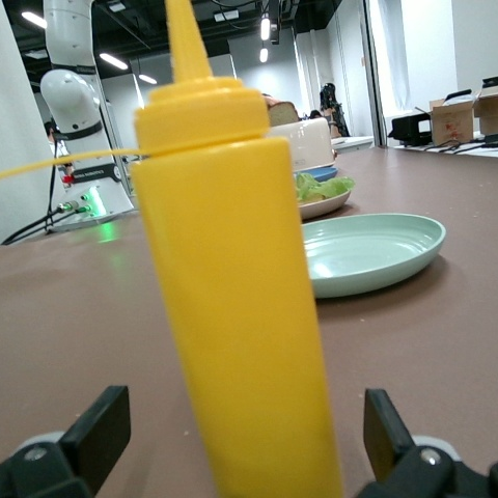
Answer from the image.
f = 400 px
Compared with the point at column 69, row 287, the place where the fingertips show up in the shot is lower.
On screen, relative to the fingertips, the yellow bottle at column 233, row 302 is higher.
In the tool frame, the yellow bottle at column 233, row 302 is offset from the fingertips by 0 millimeters to the left, 54 millimeters up and 60 millimeters back.
